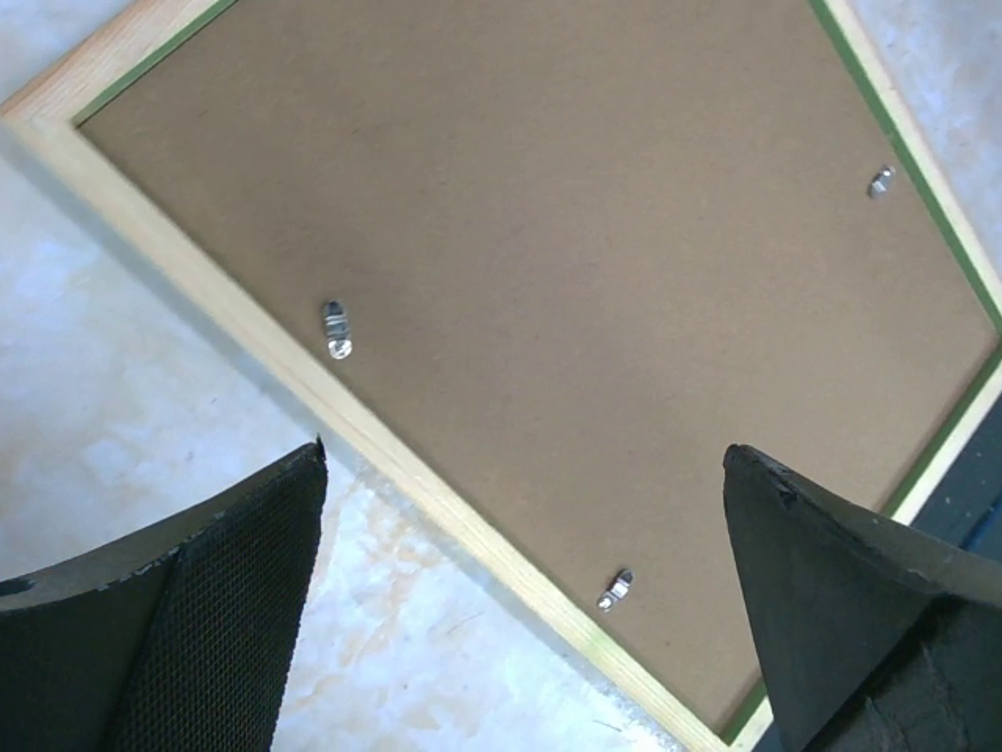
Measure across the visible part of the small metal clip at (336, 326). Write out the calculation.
Actual size ≈ 2.3 cm
Edge pixels: (333, 299), (341, 357)
Apparent size = sqrt((341 - 333)^2 + (357 - 299)^2) = 59 px
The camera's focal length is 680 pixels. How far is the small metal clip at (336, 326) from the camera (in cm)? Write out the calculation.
Depth = focal length * actual size / apparent size = 680 * 2.3 / 59 = 26.5 cm
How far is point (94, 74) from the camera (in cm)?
23.2
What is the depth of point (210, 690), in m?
0.094
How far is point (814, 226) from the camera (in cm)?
36.2
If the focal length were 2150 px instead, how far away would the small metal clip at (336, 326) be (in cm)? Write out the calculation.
Depth = focal length * actual size / apparent size = 2150 * 2.3 / 59 = 83.8 cm
